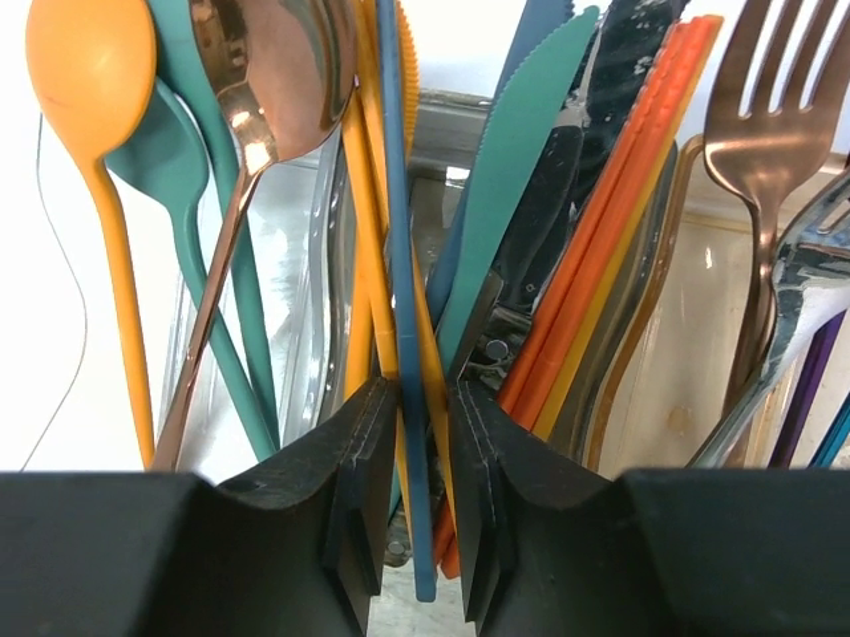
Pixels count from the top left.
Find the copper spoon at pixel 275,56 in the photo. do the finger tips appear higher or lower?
lower

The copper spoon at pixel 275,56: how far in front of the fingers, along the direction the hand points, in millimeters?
~23 millimeters

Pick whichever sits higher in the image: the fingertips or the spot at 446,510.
the fingertips

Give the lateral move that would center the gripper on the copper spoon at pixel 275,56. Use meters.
0.026 meters to the left

